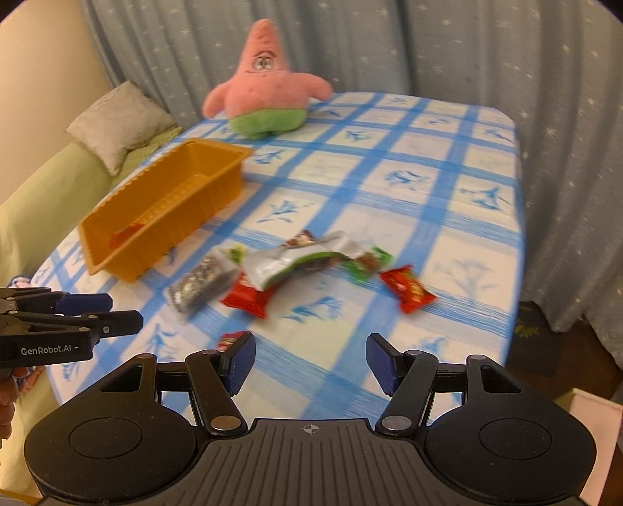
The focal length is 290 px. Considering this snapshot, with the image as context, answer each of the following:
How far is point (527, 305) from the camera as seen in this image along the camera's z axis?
910mm

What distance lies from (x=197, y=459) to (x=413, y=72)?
2.677 feet

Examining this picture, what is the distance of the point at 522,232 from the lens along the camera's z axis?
264 mm

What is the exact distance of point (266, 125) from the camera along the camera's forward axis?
1.629ft

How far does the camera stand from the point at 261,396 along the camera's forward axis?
0.21 m

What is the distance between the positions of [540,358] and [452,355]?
3.140ft

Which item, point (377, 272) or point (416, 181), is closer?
point (377, 272)

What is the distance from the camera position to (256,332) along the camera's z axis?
0.840ft

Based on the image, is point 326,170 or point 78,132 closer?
point 326,170

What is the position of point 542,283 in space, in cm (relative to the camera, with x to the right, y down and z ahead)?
(83.0, 5.2, 79.8)

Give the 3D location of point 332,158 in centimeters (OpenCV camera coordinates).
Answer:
(3.4, -17.1, 42.7)

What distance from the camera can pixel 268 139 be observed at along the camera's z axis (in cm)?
52.9

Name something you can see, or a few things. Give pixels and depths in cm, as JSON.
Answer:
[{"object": "pink plush", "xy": [269, 97], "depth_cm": 44.8}]

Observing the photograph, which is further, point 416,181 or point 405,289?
point 416,181

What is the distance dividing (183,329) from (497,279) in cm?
31.3

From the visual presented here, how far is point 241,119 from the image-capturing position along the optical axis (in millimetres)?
485

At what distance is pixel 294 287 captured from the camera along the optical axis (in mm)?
281

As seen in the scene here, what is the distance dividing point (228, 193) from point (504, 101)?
0.64 meters
